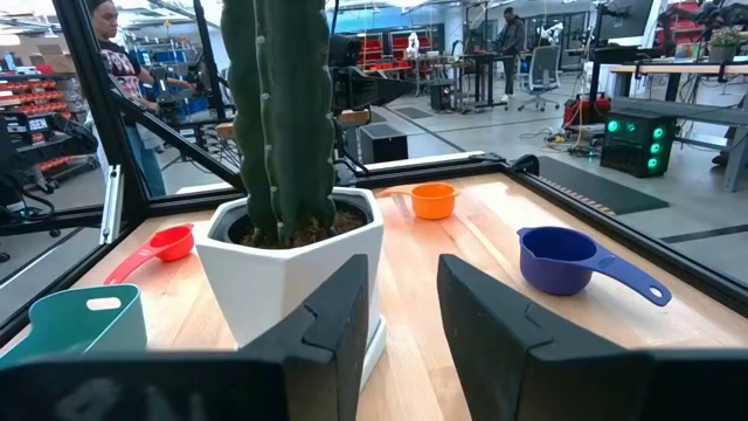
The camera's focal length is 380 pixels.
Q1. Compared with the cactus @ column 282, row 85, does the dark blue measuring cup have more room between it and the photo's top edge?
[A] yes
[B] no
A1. A

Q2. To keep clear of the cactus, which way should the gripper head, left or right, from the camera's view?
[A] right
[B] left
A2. A

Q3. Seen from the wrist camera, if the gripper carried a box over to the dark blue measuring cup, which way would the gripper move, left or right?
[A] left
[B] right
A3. B

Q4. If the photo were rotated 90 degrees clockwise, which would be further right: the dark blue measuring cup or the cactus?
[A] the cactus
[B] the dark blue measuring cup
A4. A

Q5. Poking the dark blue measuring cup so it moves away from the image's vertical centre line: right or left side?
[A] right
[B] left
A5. B

